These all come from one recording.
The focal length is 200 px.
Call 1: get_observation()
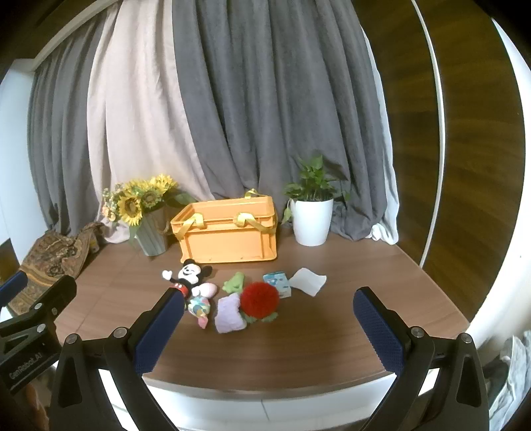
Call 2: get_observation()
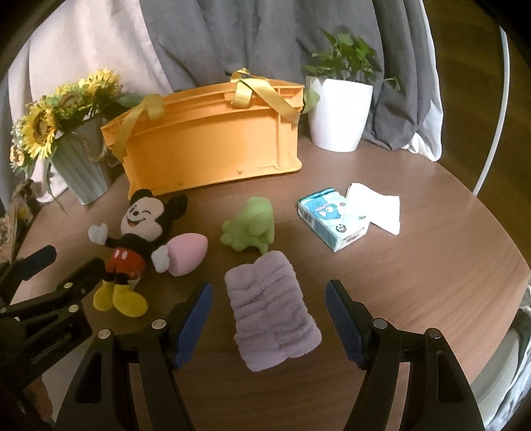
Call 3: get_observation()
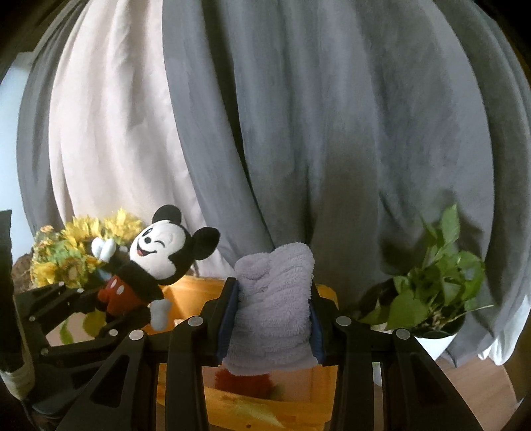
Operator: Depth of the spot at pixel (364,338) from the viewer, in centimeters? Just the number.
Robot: 6.1
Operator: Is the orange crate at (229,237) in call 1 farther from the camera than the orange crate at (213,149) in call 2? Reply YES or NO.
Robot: YES.
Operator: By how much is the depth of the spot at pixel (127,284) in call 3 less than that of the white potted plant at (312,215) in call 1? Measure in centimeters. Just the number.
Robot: 45.7
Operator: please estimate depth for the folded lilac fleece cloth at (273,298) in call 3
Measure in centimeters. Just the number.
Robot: 9.8
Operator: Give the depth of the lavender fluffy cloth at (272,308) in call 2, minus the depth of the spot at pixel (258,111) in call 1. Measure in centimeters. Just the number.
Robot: -49.7
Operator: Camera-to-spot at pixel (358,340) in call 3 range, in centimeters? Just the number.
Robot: 6.1
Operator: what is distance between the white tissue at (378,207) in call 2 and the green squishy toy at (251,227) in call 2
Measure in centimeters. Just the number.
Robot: 18.1
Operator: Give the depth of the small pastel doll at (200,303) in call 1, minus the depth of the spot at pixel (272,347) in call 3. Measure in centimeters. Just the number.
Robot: 29.6
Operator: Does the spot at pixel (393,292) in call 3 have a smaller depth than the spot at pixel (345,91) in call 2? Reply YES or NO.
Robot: YES.
